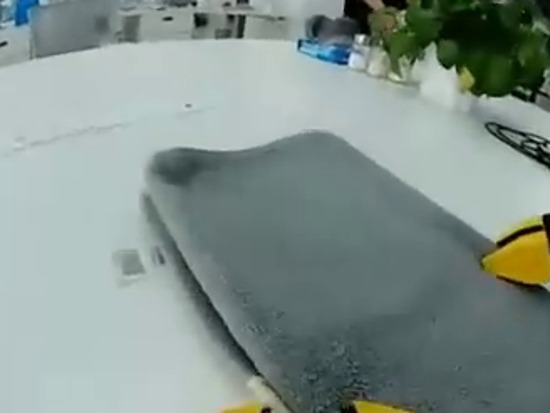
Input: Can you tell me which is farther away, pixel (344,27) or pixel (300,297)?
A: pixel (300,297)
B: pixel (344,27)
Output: B
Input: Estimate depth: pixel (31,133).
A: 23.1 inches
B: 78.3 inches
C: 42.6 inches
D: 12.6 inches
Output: D
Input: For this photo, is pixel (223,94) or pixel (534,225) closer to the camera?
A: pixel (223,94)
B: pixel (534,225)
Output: B
